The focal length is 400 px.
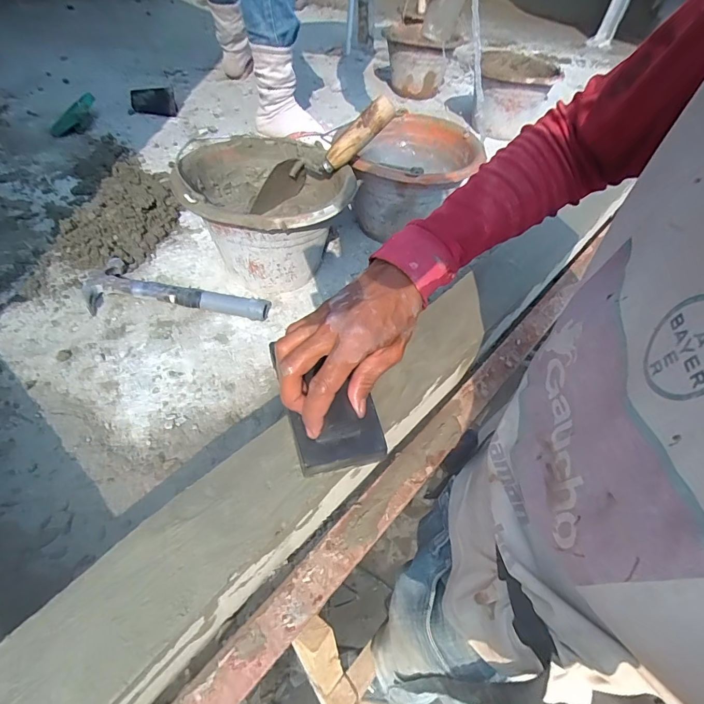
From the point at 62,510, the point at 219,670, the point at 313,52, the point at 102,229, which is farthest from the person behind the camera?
the point at 313,52

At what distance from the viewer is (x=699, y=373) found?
0.639 ft

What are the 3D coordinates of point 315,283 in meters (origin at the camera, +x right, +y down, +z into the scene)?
(-0.061, -0.115, 0.676)

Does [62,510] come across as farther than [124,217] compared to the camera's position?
No

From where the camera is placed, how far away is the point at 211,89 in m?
1.261

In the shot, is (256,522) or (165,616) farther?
(256,522)

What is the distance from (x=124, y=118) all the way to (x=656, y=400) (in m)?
1.283

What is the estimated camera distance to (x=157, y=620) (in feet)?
0.838

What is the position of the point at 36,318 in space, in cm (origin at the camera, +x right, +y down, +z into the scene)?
(-44.6, -4.8, 56.7)

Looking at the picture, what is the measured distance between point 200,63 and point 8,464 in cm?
147.0

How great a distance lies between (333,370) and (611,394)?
0.620ft

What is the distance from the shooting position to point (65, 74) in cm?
121.8

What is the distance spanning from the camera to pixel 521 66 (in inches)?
46.48

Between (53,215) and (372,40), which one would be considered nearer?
(53,215)

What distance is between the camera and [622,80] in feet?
1.032

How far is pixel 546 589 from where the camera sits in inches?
11.40

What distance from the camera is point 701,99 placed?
0.760 ft

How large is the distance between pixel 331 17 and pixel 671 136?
249.5 centimetres

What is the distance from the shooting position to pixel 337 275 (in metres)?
0.692

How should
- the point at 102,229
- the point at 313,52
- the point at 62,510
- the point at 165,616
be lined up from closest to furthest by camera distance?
the point at 165,616 < the point at 62,510 < the point at 102,229 < the point at 313,52

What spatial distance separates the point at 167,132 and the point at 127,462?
913mm

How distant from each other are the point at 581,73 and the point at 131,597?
250.8 centimetres

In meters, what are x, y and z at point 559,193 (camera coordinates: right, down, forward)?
(0.202, -0.154, 0.391)
